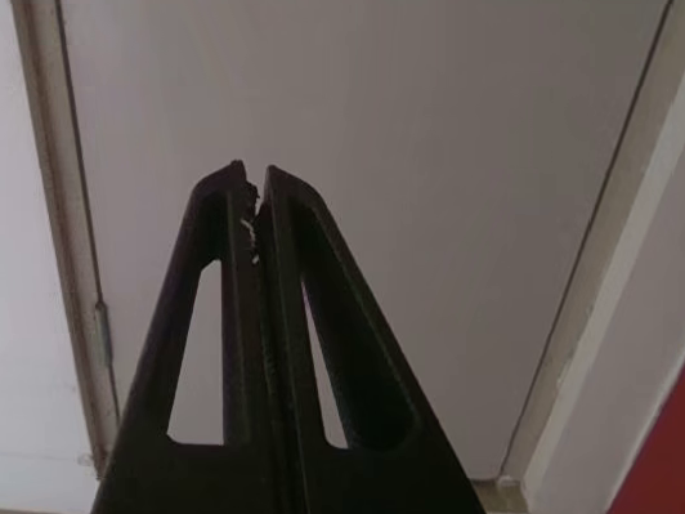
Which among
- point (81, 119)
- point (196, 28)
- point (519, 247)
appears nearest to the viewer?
point (196, 28)

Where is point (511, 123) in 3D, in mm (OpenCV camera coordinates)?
(148, -123, 806)

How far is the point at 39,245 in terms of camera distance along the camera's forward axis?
85.0 cm

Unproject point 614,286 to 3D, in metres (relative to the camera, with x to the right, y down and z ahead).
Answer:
(0.265, 0.028, 0.917)

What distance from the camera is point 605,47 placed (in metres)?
0.760

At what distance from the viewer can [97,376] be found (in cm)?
103.8

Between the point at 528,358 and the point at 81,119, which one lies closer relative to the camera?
the point at 81,119

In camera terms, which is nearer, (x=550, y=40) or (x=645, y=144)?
(x=550, y=40)

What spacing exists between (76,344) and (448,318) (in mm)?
427

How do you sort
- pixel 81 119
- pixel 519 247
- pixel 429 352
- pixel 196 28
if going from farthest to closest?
1. pixel 429 352
2. pixel 519 247
3. pixel 81 119
4. pixel 196 28

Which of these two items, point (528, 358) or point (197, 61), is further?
point (528, 358)

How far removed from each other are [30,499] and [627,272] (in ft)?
2.801

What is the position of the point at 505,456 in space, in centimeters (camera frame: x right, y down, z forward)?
(20.0, 25.5, 115.5)

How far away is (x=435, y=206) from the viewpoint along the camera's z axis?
34.21 inches

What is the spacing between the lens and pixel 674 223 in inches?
33.51

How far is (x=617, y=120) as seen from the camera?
810 millimetres

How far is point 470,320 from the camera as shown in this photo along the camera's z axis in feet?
3.216

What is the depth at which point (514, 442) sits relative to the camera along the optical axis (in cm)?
113.2

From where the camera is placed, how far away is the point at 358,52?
748 mm

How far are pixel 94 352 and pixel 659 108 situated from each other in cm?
66.2

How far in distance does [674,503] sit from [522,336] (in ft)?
0.739

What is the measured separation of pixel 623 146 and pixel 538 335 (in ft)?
0.840

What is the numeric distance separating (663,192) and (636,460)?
39.0 centimetres
